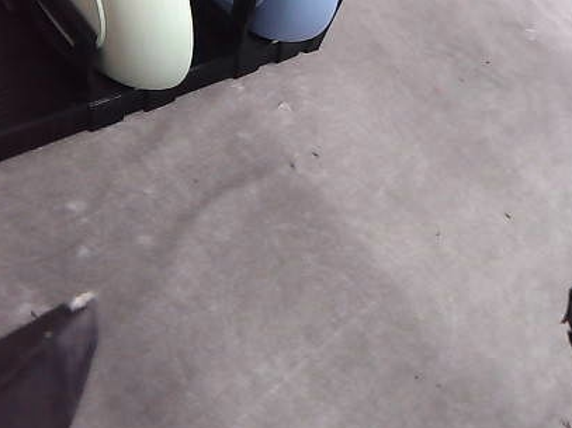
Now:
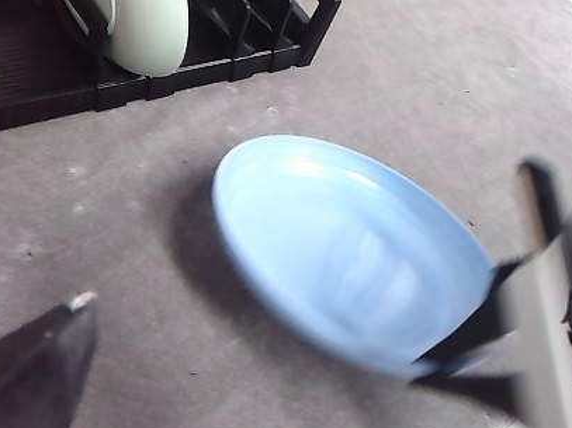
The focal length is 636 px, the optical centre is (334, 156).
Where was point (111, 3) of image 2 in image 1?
[99, 14]
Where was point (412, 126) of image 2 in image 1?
[434, 110]
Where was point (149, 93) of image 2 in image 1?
[148, 103]
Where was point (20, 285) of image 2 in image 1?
hidden
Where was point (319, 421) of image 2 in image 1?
out of view
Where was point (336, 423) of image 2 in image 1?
out of view
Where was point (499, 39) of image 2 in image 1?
out of view
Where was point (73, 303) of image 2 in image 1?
on the gripper
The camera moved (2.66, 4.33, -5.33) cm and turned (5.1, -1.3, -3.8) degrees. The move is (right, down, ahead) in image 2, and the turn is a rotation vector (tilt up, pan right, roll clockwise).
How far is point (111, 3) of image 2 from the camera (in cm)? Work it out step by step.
In image 1: (99, 14)
Lens distortion: small
With the camera's turn undone = (99, 14) rotated by (-5.1, 1.3, 3.8) degrees = (127, 59)
Shift in y = 59 - 3 = 56 px
Pixels from centre = 59 - 156 = -97 px
Depth = (focal length × move down - pixels from centre × move ahead) / shift = (636 × 4.33 - (-97) × (-5.33)) / 56 = (2753.88 - 517.01) / 56 = 2236.87 / 56 = 39.9 cm
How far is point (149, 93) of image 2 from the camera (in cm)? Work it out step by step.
In image 1: (148, 103)
Lens distortion: small
With the camera's turn undone = (148, 103) rotated by (-5.1, 1.3, 3.8) degrees = (166, 148)
Shift in y = 148 - 93 = 55 px
Pixels from centre = 148 - 156 = -8 px
Depth = (focal length × move down - pixels from centre × move ahead) / shift = (636 × 4.33 - (-8) × (-5.33)) / 55 = (2753.88 - 42.64) / 55 = 2711.24 / 55 = 49.3 cm
